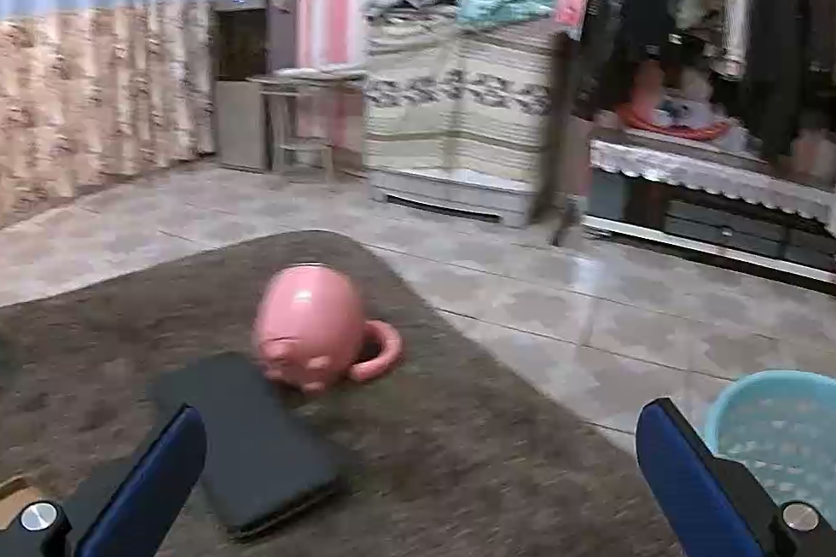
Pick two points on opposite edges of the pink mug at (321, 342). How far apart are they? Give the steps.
Physical size ≈ 9.6 cm
Endpoints: (268, 283), (357, 382)
Size in the image = √((357 - 268)² + (382 - 283)²) = 133 px
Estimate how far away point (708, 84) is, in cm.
189.9
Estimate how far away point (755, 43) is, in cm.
141.0
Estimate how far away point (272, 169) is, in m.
2.724
